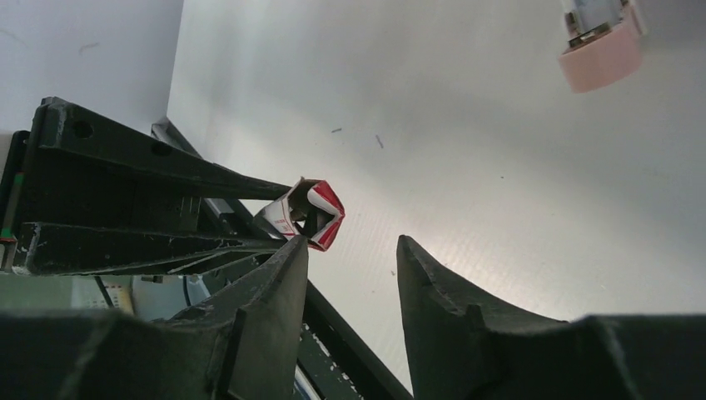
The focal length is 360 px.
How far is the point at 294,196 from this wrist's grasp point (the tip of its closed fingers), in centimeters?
3.6

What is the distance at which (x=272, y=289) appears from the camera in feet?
0.289

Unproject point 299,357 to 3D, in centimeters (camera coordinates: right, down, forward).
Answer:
(-5.6, 15.2, 34.7)

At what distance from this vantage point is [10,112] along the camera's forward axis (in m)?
0.579

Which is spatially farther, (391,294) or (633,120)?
(391,294)

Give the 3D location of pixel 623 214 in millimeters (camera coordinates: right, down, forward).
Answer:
(126, 7, 167)

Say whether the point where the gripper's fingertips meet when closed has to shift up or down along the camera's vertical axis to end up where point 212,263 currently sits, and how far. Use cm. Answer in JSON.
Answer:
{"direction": "down", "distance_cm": 2.1}

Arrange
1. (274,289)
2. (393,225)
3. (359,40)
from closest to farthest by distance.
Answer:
1. (274,289)
2. (393,225)
3. (359,40)

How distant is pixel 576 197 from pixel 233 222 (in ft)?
1.287

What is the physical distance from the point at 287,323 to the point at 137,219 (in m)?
0.141

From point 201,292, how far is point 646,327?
0.572 m

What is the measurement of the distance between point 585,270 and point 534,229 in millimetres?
31

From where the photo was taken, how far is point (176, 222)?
0.215m

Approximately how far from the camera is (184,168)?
181 millimetres

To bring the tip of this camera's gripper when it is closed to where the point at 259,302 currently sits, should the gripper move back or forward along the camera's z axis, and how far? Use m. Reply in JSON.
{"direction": "back", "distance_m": 0.070}

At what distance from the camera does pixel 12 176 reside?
148 millimetres

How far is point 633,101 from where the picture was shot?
0.163 meters

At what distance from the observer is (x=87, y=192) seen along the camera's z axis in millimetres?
168

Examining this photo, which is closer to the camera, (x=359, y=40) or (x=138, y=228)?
(x=138, y=228)

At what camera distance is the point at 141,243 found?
0.166 m

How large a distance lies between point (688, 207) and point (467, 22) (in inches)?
6.03

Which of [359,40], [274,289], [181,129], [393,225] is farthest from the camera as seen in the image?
[181,129]

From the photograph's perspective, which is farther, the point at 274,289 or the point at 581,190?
the point at 581,190

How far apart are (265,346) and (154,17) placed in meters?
0.750

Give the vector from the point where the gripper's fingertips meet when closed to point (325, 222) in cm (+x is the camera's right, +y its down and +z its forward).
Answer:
(-1.3, -0.7, 1.7)

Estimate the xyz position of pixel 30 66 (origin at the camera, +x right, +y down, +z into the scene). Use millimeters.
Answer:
(-522, -214, 568)

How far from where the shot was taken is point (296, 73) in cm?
35.7
